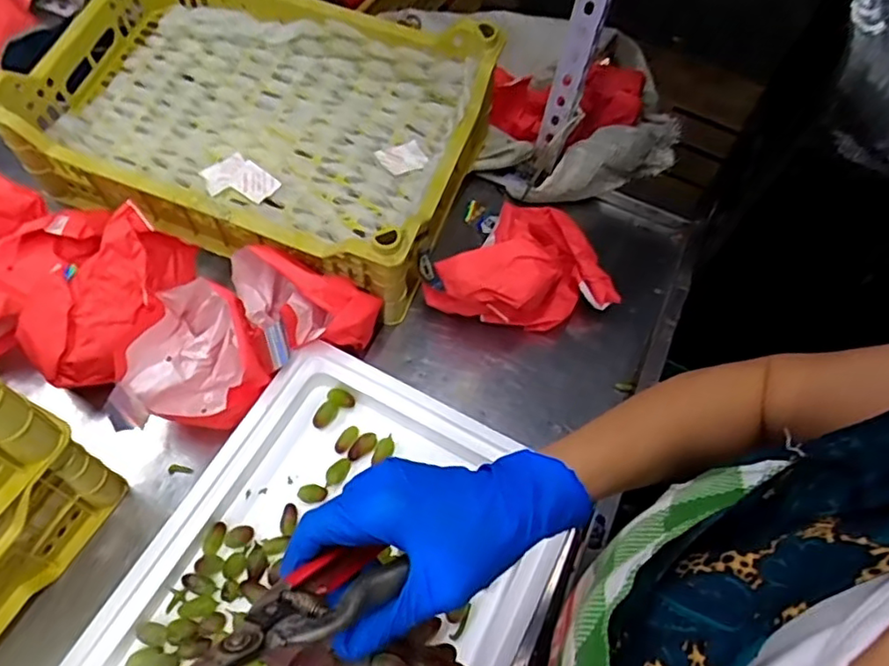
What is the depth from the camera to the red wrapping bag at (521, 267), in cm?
64.3
